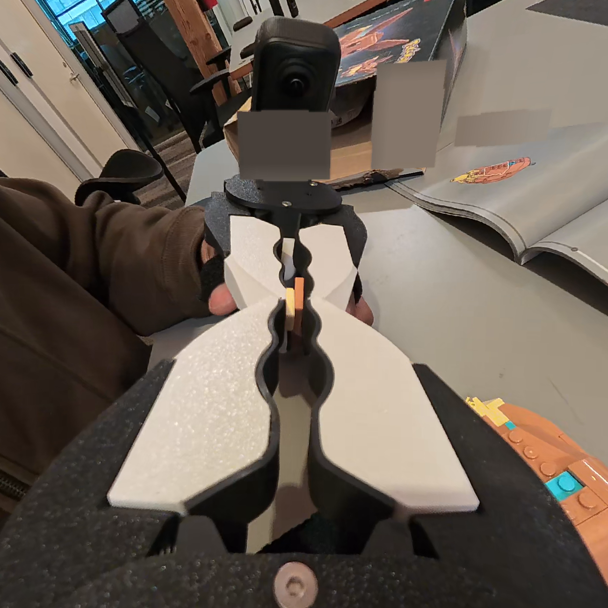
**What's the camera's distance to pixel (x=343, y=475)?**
~6.7 cm.

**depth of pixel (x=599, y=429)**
~18.4 cm.

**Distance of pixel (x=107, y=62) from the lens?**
~150.8 cm.

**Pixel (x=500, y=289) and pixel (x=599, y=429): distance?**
~10.6 cm.

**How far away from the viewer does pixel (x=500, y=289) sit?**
~26.3 cm.

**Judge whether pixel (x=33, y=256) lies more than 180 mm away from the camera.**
Yes.

